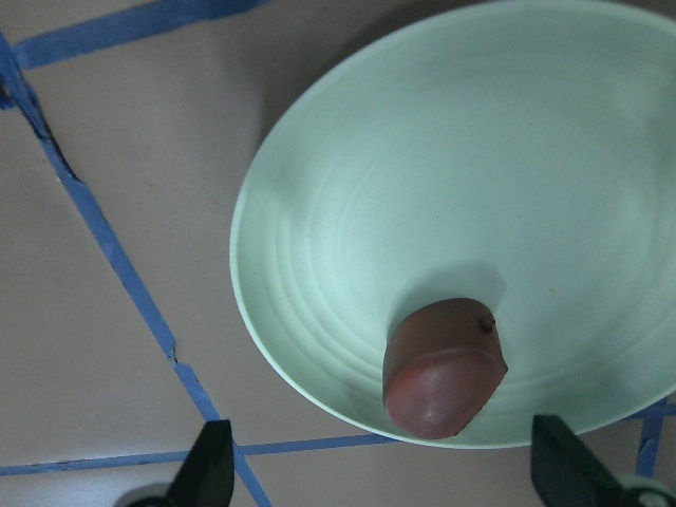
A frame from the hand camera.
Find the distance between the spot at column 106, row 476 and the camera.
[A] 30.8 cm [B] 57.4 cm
[A]
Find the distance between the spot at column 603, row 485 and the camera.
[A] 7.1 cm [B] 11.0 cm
[B]
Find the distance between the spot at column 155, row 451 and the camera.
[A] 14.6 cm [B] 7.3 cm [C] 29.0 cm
[C]
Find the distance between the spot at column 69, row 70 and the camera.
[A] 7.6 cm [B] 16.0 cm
[B]
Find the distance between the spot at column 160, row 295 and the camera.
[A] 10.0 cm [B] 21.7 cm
[B]
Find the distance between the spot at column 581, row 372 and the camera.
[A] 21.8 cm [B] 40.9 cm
[A]
